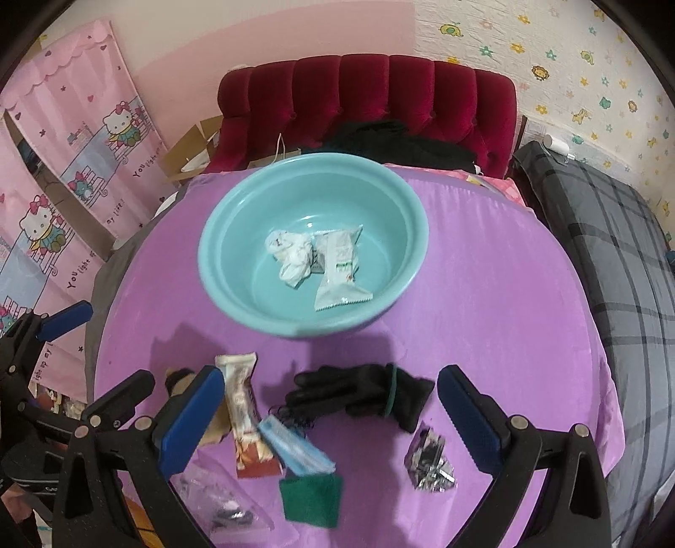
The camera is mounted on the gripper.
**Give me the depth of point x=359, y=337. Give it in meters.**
0.311 meters.

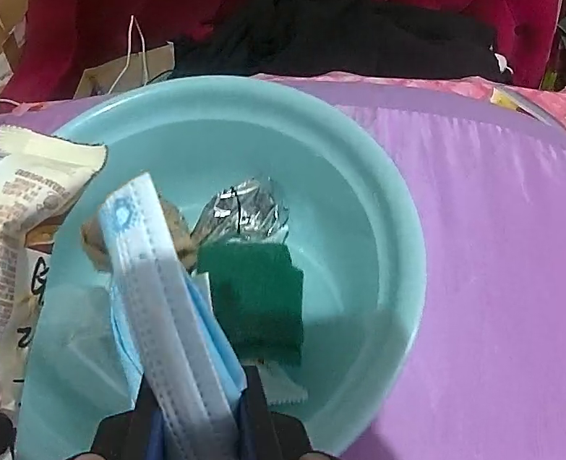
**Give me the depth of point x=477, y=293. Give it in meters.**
0.292 meters.

